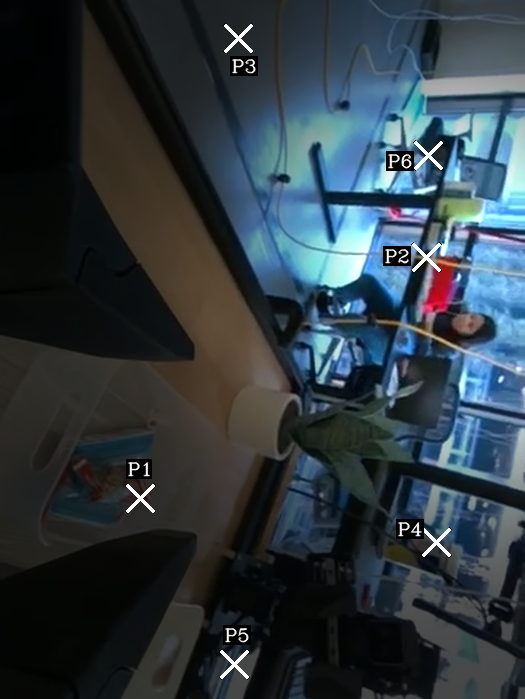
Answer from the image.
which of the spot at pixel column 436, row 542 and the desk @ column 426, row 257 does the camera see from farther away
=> The desk @ column 426, row 257
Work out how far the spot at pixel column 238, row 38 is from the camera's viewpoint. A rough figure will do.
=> About 2.1 m
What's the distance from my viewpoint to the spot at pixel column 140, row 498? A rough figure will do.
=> About 0.4 m
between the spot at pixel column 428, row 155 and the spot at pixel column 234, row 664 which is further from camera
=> The spot at pixel column 428, row 155
